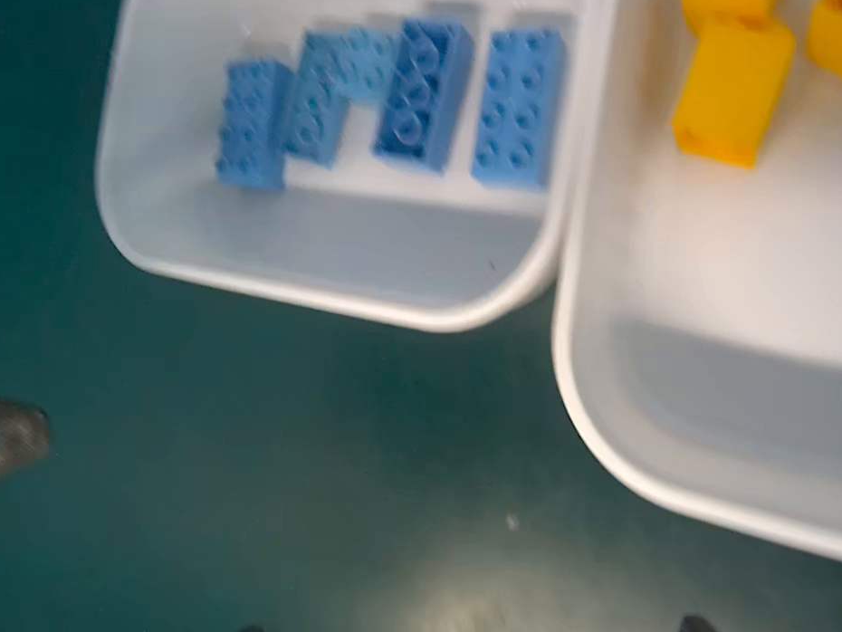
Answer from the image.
**Question:** If this photo were mirrored horizontally, would the blue brick at <258, 81> appear to the left or right of the yellow brick at <741, 62>?
A. left
B. right
**Answer:** B

**Question:** If I want a cropped picture showing the blue lego at <433, 62> without the yellow brick at <741, 62>, should I cut from the right or left side?
A. left
B. right
**Answer:** B

**Question:** To carry the blue brick at <258, 81> over to the blue lego at <433, 62>, should the arm head toward the left side of the frame?
A. no
B. yes
**Answer:** A

**Question:** Suppose a depth-based mist overlay is applied to the picture. Which of the blue brick at <258, 81> or the yellow brick at <741, 62> would be hidden more by the mist?
A. the yellow brick
B. the blue brick
**Answer:** B

